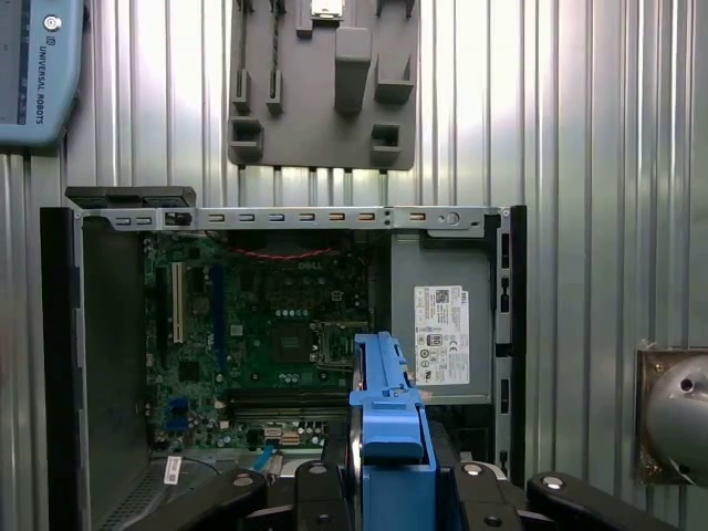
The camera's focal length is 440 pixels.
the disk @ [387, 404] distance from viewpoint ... 0.138 meters
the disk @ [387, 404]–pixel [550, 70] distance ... 0.506 meters
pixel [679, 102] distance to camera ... 0.511 meters
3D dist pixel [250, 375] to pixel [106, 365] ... 0.147 meters
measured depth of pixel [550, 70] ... 0.503 meters
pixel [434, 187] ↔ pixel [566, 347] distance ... 0.245 meters
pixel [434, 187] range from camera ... 0.501 meters
